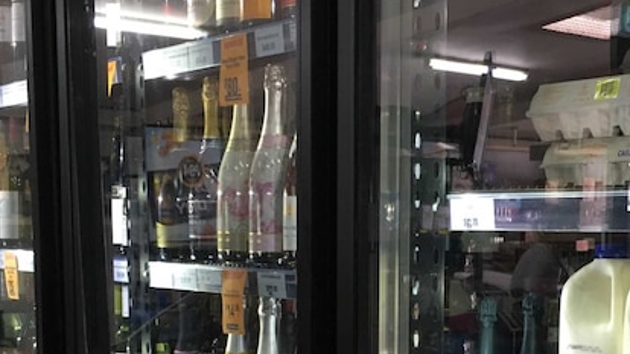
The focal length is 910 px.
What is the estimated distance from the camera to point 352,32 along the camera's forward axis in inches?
46.3

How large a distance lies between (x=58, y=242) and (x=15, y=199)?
2.64ft

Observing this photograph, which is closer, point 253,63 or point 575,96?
point 575,96

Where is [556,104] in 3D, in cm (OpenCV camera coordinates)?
(37, -11, 138)

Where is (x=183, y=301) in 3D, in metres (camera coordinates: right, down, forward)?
(-0.30, 0.28, 2.06)

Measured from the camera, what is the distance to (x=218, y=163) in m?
2.07

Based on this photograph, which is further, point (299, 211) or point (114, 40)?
point (114, 40)

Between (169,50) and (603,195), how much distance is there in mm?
853

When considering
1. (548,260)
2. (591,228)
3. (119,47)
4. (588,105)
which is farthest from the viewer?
(119,47)

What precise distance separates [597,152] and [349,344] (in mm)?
479

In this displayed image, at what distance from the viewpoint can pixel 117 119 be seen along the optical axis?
6.08 ft

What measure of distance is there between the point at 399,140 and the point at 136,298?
871 millimetres

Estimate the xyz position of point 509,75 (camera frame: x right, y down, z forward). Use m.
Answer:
(0.34, -0.18, 1.61)

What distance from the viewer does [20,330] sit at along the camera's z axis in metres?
2.81

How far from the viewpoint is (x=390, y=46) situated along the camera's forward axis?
119 cm

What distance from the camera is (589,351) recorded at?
1.20m

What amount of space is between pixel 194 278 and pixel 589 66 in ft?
2.58

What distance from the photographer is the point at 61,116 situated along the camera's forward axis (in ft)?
5.67

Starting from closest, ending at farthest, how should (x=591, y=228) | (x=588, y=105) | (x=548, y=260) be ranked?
(x=591, y=228) < (x=588, y=105) < (x=548, y=260)

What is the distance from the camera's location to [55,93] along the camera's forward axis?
5.73ft

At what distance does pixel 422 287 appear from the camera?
1.22 metres

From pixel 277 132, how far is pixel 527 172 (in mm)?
586

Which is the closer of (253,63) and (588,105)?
(588,105)
